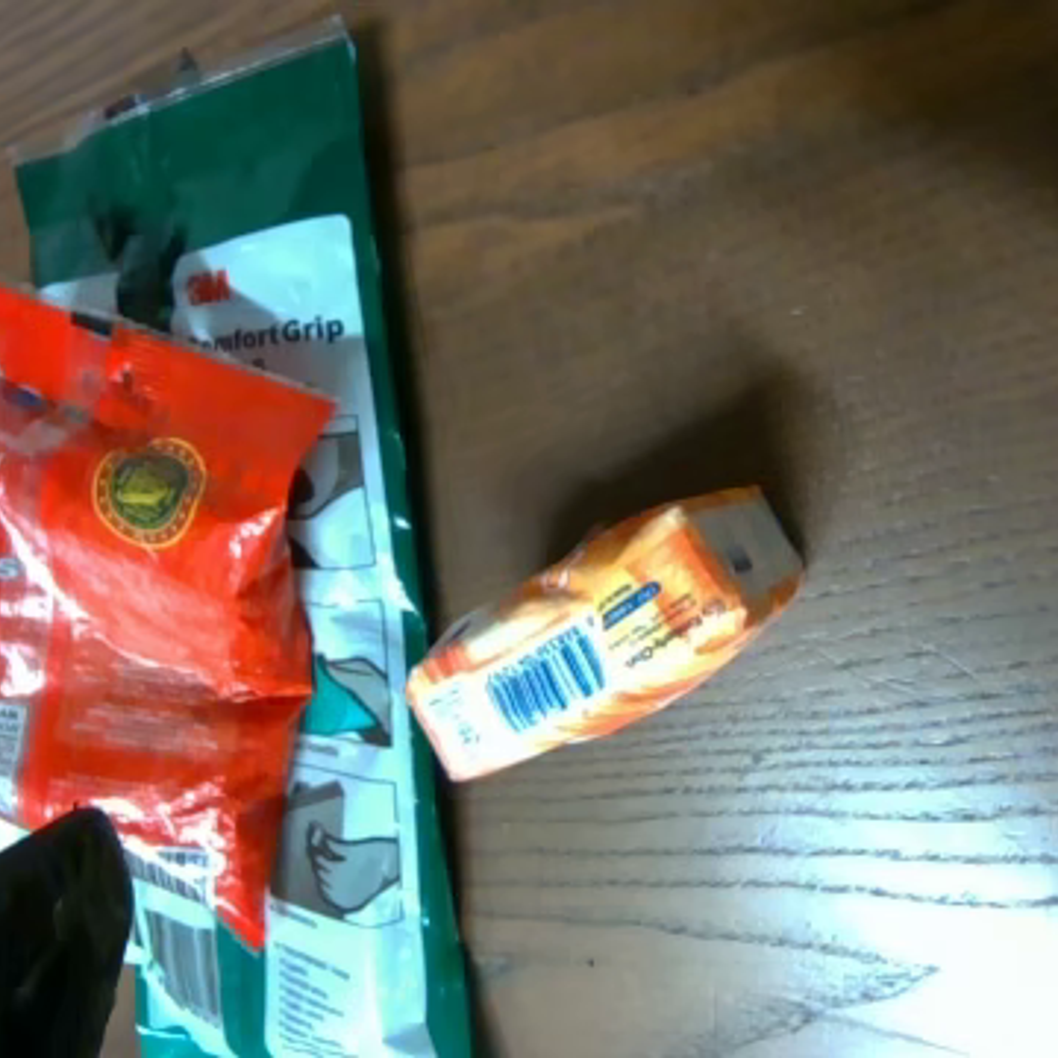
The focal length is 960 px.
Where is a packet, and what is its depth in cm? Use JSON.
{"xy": [565, 662], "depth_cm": 17.8}
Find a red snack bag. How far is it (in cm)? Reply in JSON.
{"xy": [133, 621], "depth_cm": 22.8}
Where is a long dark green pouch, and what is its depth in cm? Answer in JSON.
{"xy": [198, 201], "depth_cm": 25.4}
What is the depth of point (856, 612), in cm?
20.6
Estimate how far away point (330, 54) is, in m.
0.236
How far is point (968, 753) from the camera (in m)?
0.201
